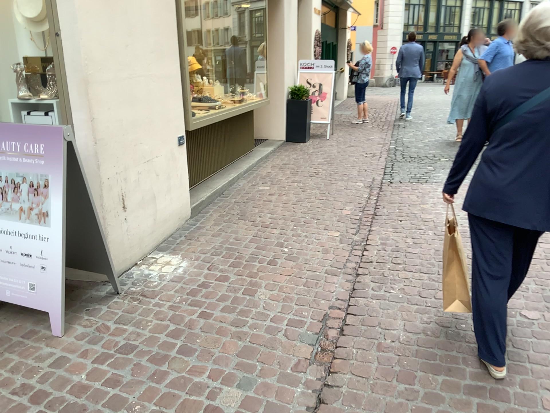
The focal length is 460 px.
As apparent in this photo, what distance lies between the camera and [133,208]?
126 inches

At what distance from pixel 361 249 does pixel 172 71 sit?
2.03 metres

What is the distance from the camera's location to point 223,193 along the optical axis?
4863 millimetres

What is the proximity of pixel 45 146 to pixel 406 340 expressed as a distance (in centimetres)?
214

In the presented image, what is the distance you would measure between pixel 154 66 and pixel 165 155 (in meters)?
0.67

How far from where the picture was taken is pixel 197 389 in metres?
2.08

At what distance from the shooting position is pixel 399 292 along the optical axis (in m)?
2.86

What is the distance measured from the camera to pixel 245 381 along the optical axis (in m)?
2.14

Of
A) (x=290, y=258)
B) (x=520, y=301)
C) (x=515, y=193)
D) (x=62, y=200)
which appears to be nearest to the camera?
(x=515, y=193)

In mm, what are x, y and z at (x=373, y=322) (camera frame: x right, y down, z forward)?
(581, 650, 2562)

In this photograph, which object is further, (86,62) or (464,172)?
(86,62)

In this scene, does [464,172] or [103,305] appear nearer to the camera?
[464,172]

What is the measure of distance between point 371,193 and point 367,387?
9.96ft

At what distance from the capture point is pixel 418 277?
9.90 feet

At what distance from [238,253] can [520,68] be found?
87.7 inches

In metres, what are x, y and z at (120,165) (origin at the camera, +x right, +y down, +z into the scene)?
(-0.98, -0.27, 2.98)

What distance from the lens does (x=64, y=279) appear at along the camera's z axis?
9.34 feet

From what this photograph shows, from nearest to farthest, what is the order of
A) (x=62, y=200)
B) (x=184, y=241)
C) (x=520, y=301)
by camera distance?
(x=62, y=200), (x=520, y=301), (x=184, y=241)

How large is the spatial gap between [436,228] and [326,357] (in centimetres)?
200

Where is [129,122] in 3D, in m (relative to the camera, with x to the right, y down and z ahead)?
(-0.95, -0.56, 3.06)

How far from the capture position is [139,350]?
92.0 inches

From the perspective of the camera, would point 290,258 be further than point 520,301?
Yes

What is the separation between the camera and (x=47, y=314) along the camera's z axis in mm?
2516
